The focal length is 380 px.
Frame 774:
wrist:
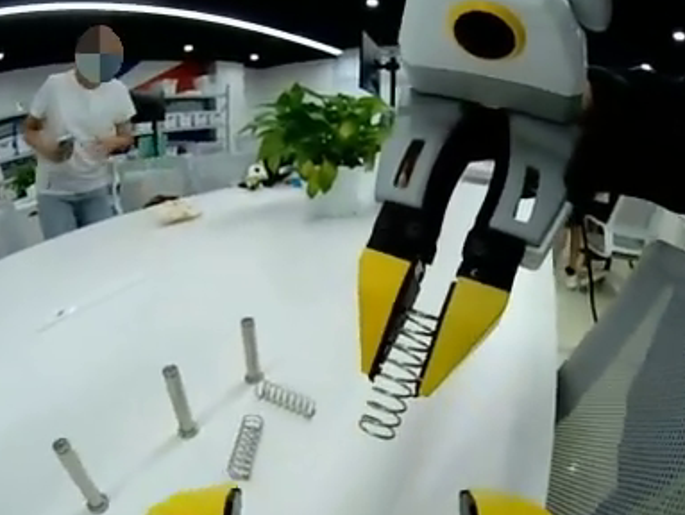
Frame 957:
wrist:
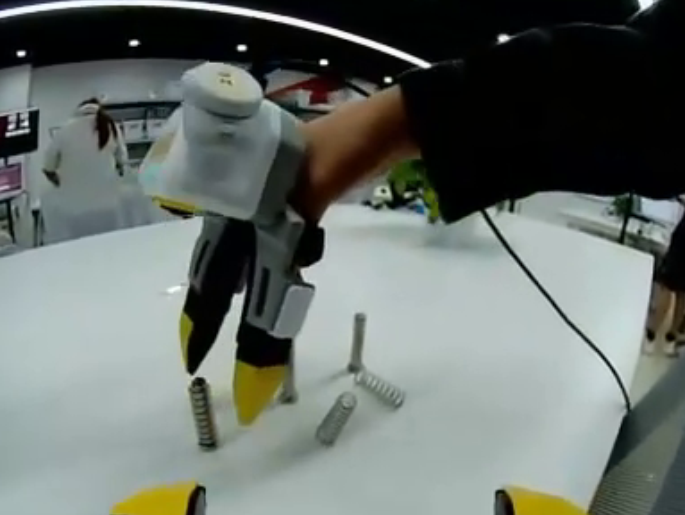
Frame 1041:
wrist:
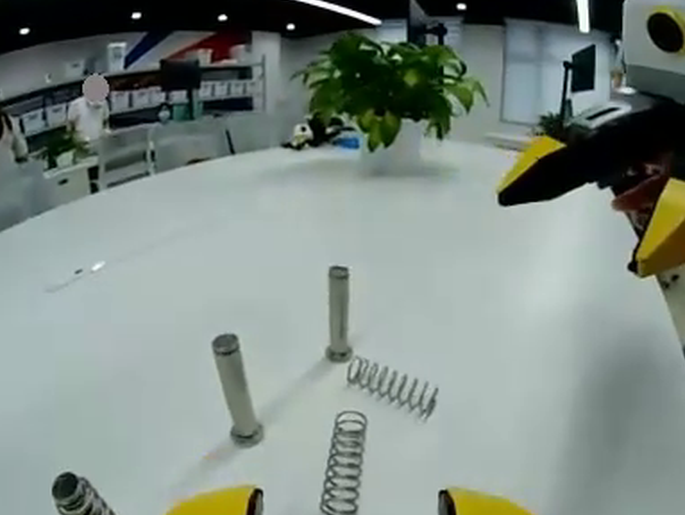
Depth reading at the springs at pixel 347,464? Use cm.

Roughly 15.3 cm

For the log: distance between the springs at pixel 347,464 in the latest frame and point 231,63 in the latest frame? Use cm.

Roughly 650.6 cm

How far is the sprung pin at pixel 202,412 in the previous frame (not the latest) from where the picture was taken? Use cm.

Roughly 22.9 cm

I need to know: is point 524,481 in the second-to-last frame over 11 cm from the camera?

Yes

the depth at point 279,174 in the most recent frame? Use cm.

Roughly 85.0 cm

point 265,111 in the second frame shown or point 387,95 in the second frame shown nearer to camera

Point 265,111 in the second frame shown

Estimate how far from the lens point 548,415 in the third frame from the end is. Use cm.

Roughly 26.0 cm

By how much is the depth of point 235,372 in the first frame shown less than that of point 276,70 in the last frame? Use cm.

599.2 cm

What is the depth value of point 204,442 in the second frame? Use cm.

Roughly 23.6 cm

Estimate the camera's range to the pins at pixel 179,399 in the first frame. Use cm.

Roughly 23.0 cm

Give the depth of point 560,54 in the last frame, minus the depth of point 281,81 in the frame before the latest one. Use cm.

-178.0 cm

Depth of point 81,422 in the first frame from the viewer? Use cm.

Roughly 23.8 cm

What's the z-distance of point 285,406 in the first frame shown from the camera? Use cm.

Roughly 27.6 cm

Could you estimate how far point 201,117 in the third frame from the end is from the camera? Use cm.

Roughly 582.8 cm

